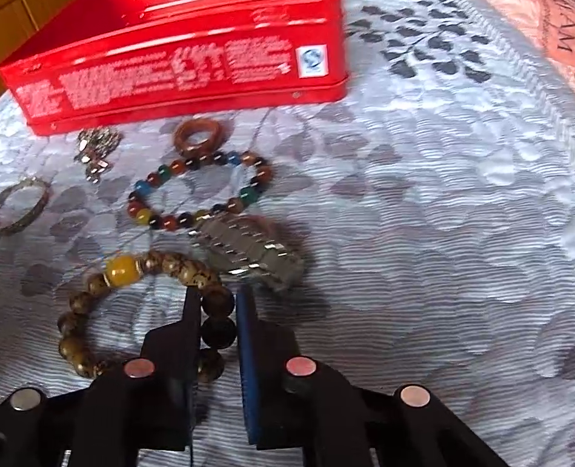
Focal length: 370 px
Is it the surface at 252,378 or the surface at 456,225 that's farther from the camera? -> the surface at 456,225
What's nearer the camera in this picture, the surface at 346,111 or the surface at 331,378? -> the surface at 331,378
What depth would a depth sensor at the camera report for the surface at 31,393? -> 0.06 metres
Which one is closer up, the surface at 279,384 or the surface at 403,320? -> the surface at 279,384
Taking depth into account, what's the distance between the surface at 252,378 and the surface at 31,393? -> 0.05 metres
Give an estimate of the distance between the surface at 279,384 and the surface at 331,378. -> 0.01 metres
